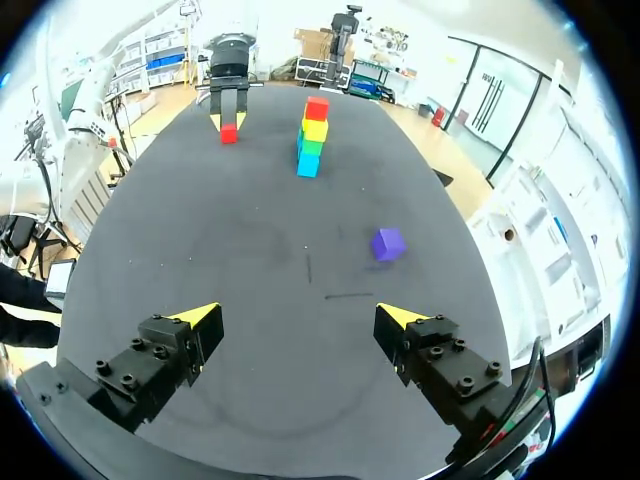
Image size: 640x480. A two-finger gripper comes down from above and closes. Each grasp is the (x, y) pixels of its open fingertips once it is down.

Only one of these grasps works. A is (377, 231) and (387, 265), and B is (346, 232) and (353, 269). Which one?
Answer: A

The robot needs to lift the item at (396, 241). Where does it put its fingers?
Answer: [[376, 224], [398, 273]]

